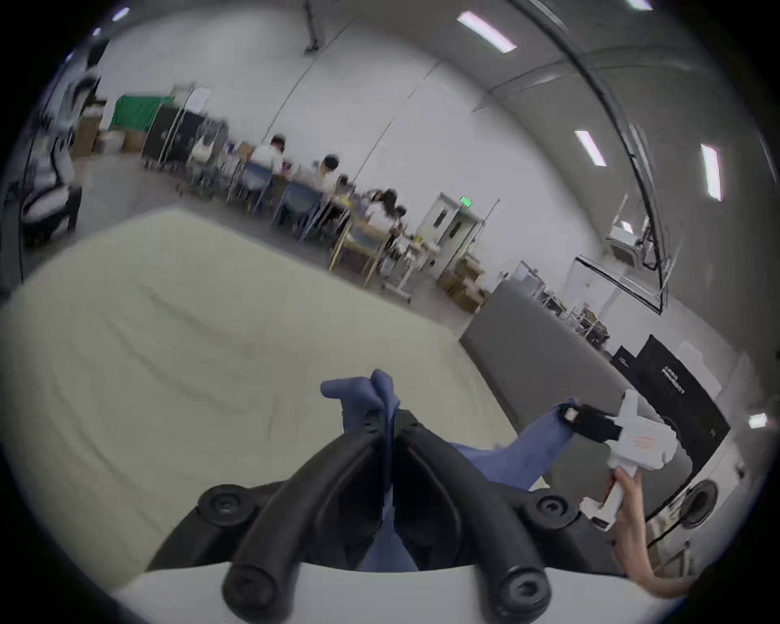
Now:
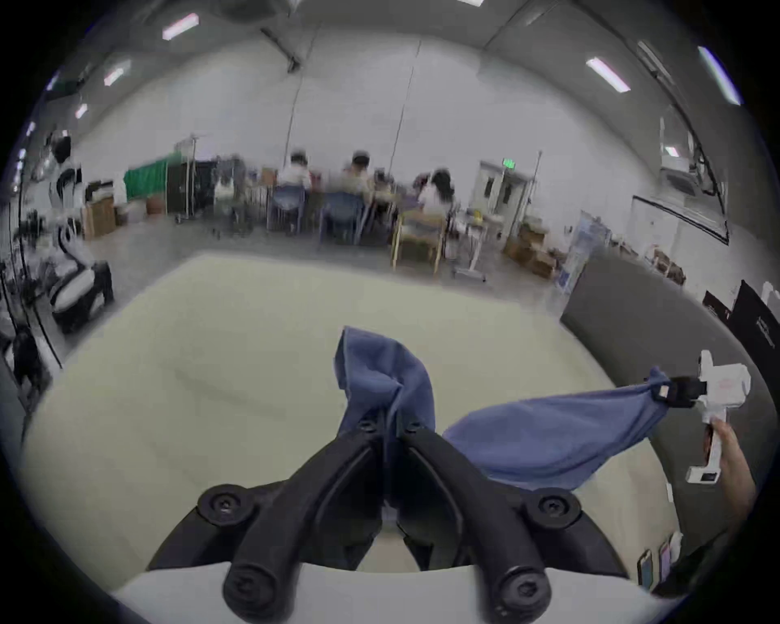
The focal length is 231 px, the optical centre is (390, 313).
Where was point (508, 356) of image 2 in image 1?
[396, 345]
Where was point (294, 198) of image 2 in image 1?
[260, 179]
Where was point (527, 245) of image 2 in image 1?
[459, 280]
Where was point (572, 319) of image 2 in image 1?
[470, 342]
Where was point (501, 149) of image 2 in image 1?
[466, 187]
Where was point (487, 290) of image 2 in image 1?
[409, 308]
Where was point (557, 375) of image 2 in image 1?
[435, 370]
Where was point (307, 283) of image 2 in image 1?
[256, 256]
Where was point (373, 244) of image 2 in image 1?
[317, 243]
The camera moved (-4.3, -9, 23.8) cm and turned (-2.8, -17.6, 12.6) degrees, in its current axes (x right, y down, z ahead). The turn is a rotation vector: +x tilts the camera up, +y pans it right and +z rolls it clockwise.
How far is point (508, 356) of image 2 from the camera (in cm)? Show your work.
In image 1: (396, 345)
Lens distortion: too large to triangulate
Estimated depth: about 68.8 cm
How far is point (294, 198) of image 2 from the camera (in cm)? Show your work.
In image 1: (260, 179)
Lens distortion: too large to triangulate
Estimated depth: about 258.8 cm
